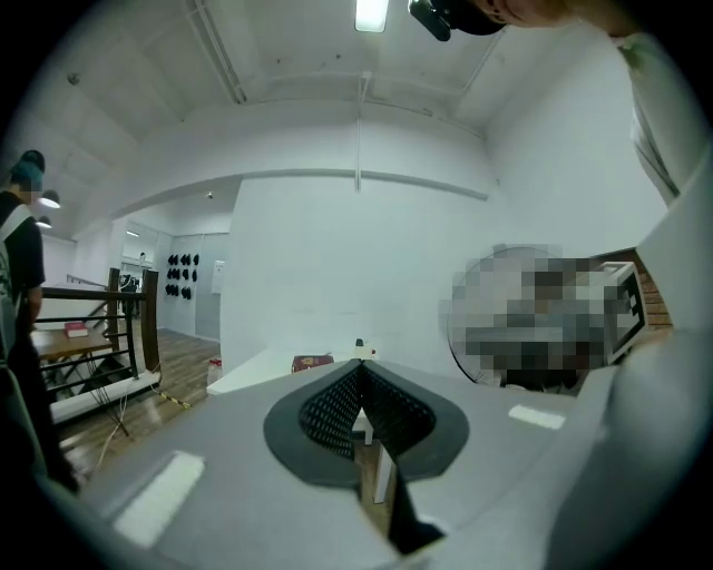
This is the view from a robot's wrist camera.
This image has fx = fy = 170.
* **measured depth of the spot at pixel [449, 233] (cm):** 123.0
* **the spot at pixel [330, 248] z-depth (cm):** 115.7
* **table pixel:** [261, 365]
